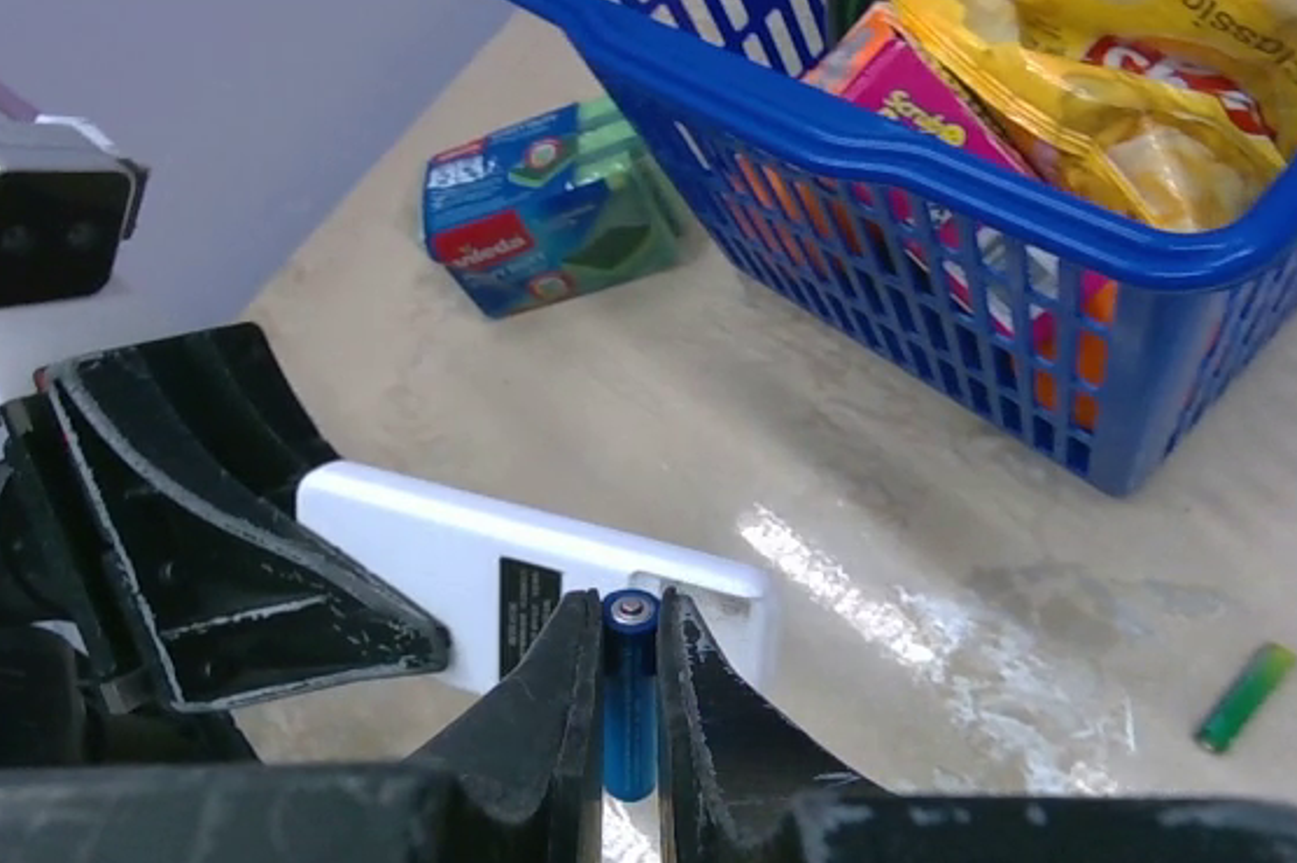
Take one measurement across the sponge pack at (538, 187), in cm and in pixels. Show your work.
Actual size ≈ 9.2 cm
Opposite edges: (517, 124), (574, 295)
Size in the image = √((574 − 517)² + (295 − 124)²) = 180 px
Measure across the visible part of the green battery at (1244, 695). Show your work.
Actual size ≈ 4.4 cm
Opposite edges: (1205, 747), (1283, 647)
Size in the image = √((1283 − 1205)² + (747 − 647)²) = 127 px
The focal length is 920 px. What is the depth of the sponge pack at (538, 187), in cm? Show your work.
Distance = focal length × actual size ÷ size in the image = 920 × 9.2 ÷ 180 = 47.0 cm
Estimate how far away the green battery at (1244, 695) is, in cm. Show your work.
Distance = focal length × actual size ÷ size in the image = 920 × 4.4 ÷ 127 = 31.9 cm
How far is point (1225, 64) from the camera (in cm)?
33.7
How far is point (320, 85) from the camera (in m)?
0.62
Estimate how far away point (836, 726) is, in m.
0.37
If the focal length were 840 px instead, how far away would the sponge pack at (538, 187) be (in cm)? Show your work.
Distance = focal length × actual size ÷ size in the image = 840 × 9.2 ÷ 180 = 42.9 cm
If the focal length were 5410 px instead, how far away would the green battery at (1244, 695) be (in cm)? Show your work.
Distance = focal length × actual size ÷ size in the image = 5410 × 4.4 ÷ 127 = 187.4 cm
